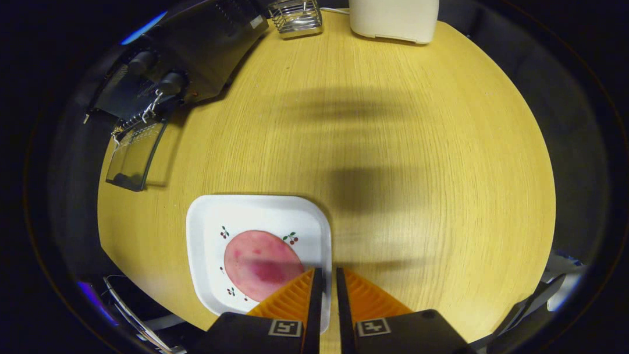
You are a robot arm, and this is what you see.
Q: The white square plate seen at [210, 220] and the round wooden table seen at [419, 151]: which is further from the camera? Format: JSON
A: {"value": "white square plate"}
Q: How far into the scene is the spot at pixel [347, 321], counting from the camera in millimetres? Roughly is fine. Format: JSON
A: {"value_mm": 64}
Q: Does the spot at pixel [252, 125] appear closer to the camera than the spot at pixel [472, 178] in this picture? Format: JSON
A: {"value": false}
